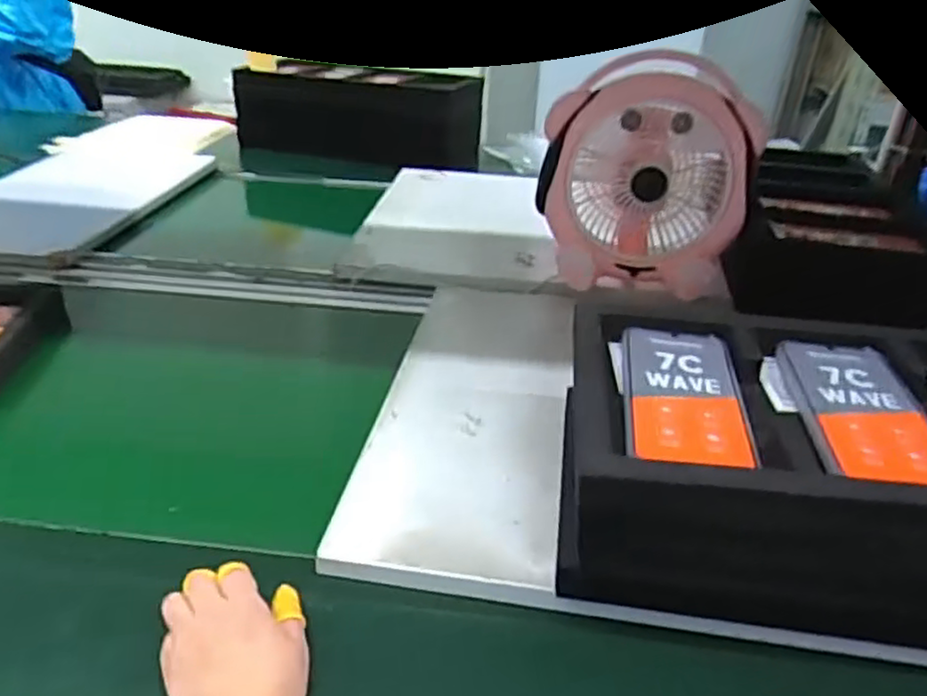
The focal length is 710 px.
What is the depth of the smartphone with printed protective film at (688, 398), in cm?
48.9
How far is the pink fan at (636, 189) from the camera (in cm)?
86.0
